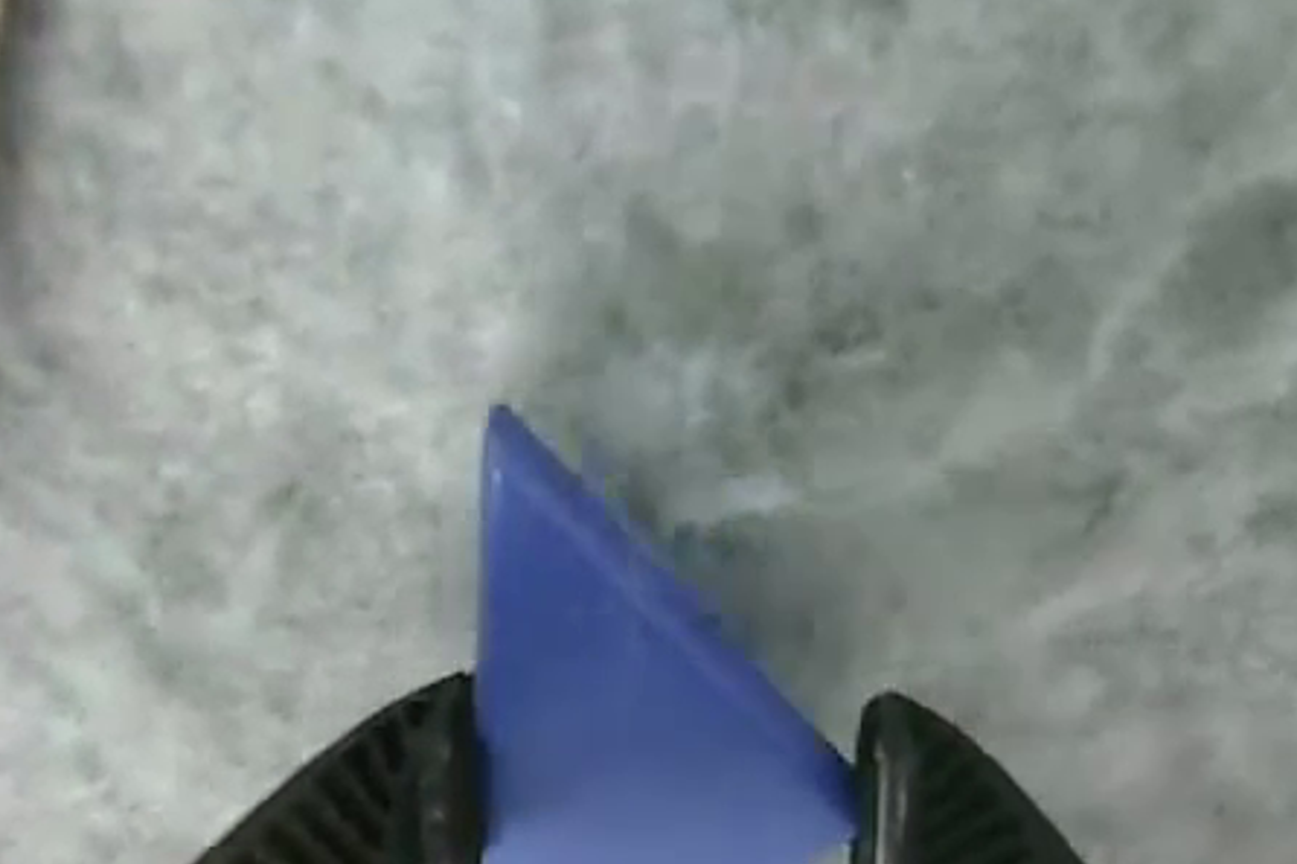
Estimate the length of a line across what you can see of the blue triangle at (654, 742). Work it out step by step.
True size ≈ 3.1 cm
Opposite edges: (479, 738), (828, 746)
Size in the image = √((828 - 479)² + (746 - 738)²) = 349 px
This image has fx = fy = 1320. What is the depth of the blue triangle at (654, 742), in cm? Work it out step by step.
Distance from the camera = focal length × true size / size in the image = 1320 × 3.1 / 349 = 11.7 cm
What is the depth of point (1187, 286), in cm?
11.0
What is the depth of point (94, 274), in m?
0.11
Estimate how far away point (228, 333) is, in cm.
11.6
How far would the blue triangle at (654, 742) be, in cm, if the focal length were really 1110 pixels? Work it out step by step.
Distance from the camera = focal length × true size / size in the image = 1110 × 3.1 / 349 = 9.9 cm
